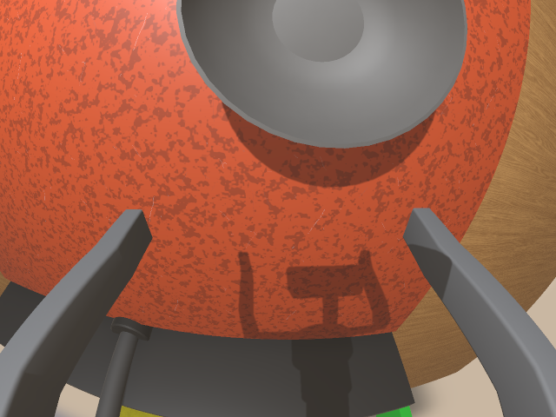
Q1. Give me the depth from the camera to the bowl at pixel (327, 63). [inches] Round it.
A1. Approx. 7 inches.

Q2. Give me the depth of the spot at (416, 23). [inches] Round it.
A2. Approx. 5 inches.

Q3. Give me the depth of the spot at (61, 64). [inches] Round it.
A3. Approx. 6 inches.

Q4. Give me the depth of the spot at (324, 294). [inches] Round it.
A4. Approx. 13 inches.

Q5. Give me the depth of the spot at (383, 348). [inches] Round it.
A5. Approx. 17 inches.

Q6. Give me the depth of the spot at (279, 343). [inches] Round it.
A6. Approx. 17 inches.

